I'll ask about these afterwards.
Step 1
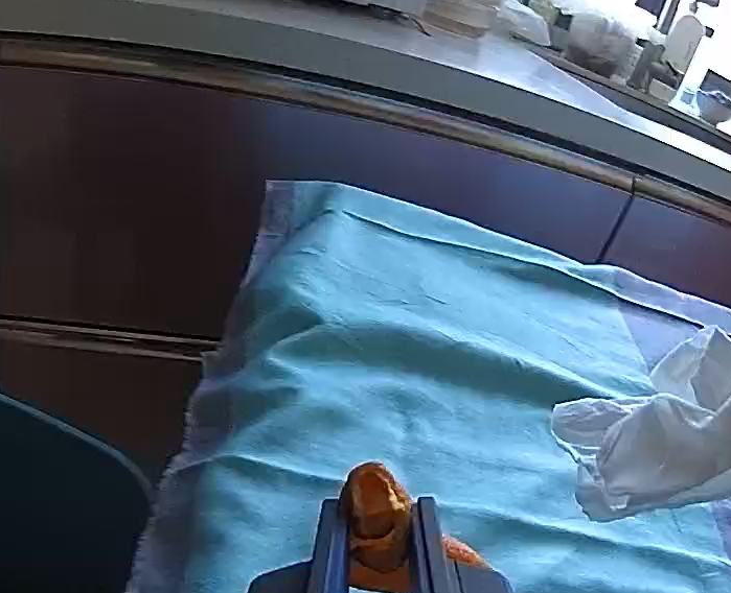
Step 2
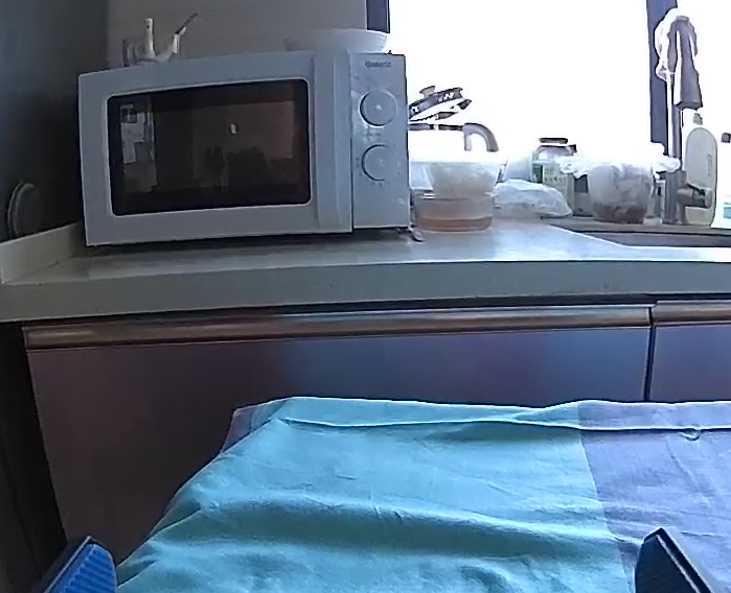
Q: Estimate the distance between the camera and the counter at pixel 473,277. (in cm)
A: About 67 cm
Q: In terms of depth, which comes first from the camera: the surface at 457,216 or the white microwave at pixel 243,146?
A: The white microwave at pixel 243,146
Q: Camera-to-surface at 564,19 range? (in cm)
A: About 129 cm
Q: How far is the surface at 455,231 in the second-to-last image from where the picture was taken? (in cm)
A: About 45 cm
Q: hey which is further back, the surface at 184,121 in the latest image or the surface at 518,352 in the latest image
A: The surface at 184,121 in the latest image
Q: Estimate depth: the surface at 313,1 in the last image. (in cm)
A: About 113 cm
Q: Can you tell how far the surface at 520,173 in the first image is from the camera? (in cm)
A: About 69 cm
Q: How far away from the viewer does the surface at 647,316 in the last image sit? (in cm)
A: About 69 cm
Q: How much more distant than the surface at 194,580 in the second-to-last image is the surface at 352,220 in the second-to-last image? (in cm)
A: About 23 cm
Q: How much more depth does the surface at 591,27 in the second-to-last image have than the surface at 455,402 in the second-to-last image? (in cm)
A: About 81 cm
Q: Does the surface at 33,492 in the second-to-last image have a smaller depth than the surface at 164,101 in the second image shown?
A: Yes
